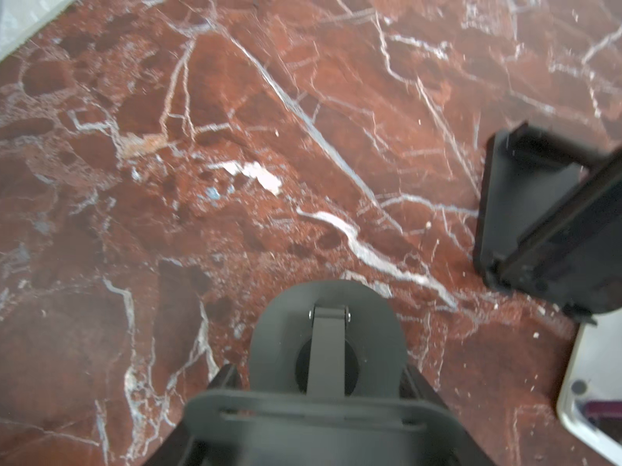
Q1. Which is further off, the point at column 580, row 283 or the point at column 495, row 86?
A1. point at column 495, row 86

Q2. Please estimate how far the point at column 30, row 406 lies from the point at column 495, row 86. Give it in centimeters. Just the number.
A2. 39.3

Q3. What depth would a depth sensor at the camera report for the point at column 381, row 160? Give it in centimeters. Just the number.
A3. 20.2

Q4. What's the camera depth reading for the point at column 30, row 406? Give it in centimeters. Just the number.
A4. 15.5

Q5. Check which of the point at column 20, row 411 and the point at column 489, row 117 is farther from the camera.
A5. point at column 489, row 117

